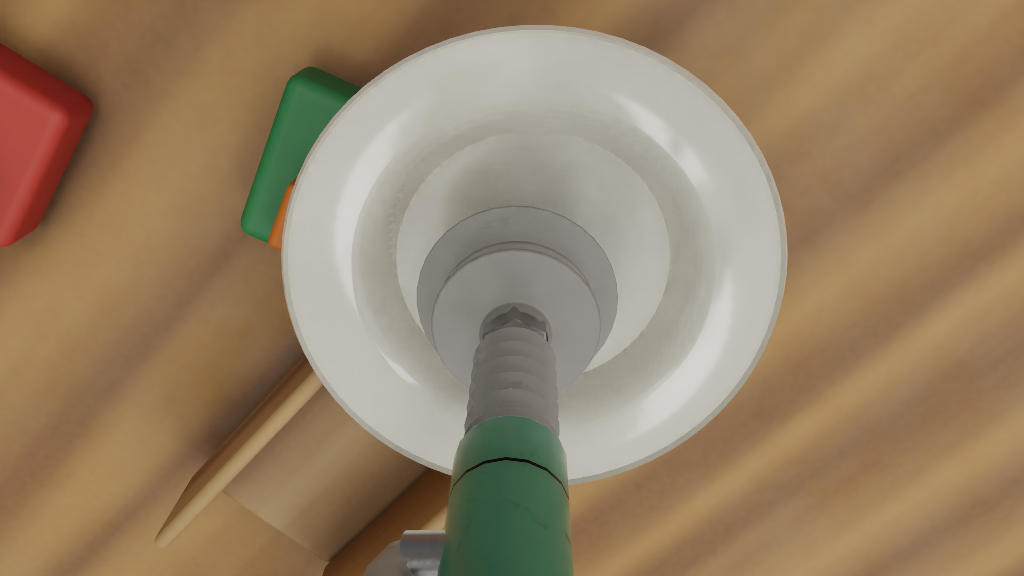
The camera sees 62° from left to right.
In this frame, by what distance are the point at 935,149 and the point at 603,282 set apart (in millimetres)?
126

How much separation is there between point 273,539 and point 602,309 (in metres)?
0.187

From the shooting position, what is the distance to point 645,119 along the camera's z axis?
0.188 meters

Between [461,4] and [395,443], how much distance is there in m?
0.121

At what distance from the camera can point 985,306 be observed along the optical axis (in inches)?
10.52

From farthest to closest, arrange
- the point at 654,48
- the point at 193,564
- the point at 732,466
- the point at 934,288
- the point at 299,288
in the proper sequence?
the point at 193,564 > the point at 732,466 > the point at 934,288 > the point at 654,48 > the point at 299,288

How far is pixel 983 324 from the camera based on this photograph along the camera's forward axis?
0.270 m

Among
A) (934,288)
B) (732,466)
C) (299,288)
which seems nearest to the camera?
(299,288)

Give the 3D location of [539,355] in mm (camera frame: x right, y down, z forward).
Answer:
(5, 12, 156)

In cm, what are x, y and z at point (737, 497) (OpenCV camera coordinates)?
(7.9, 7.4, 30.0)

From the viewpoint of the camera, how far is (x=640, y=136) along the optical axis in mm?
191

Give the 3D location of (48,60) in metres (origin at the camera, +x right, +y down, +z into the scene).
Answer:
(-0.133, -0.065, 0.244)

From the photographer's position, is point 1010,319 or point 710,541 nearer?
point 1010,319

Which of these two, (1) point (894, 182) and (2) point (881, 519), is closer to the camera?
(1) point (894, 182)

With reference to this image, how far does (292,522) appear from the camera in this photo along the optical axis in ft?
0.985

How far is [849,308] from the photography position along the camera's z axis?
0.882 ft

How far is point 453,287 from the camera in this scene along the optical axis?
0.174 meters

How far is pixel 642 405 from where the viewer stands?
220 mm

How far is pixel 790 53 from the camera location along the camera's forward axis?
0.779 ft

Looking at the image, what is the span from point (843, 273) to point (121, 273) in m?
0.227

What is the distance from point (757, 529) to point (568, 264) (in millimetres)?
174

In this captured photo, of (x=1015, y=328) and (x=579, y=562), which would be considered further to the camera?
(x=579, y=562)

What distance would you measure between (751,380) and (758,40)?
109mm
